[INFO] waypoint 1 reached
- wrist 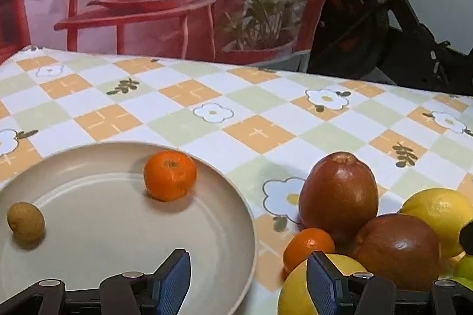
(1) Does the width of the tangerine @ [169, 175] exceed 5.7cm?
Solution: No.
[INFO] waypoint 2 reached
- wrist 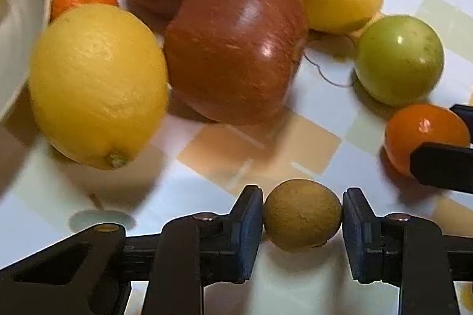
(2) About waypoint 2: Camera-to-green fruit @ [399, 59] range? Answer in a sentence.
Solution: The range from the camera to the green fruit @ [399, 59] is 21.1cm.
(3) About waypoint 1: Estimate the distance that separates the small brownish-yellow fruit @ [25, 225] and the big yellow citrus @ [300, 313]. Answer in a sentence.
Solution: The estimated distance from the big yellow citrus @ [300, 313] to the small brownish-yellow fruit @ [25, 225] is 18.6cm.
